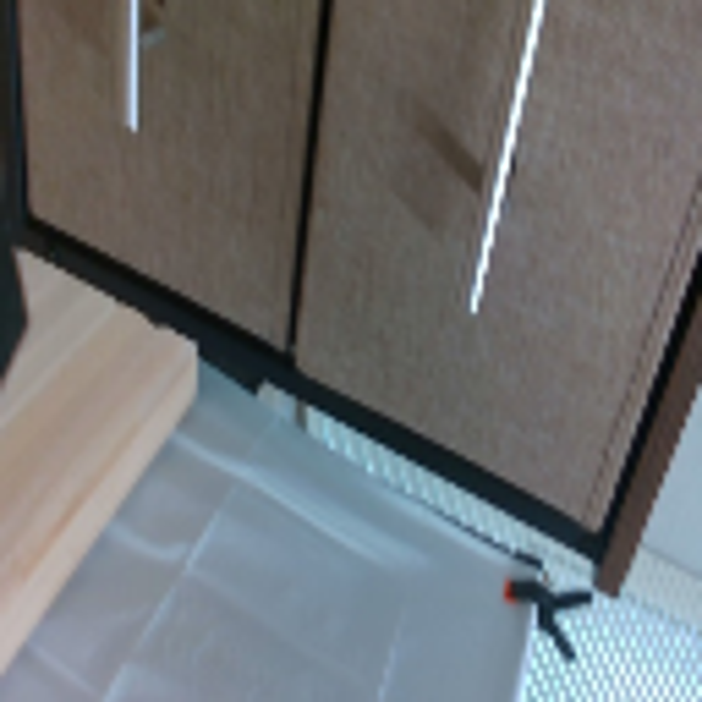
> The spot at <534, 63> vs the spot at <101, 677>, which is nearer the lens?
The spot at <534, 63>.
> At what distance from the camera does the spot at <386, 85> appear?
Approx. 376mm.
> What's the camera depth reading for the top drawer located at <441, 249>?
Approx. 387mm.
> What's the straight distance from the spot at <342, 403> over to the top drawer located at <441, 249>?
Approx. 107mm.
> camera to the spot at <30, 540> distance pls
Approx. 678mm.
> Where along the depth axis is the spot at <529, 150>, counting from the camera?
Approx. 357mm.
> Where along the depth axis is the spot at <13, 112>, counting from the camera?
Approx. 478mm.
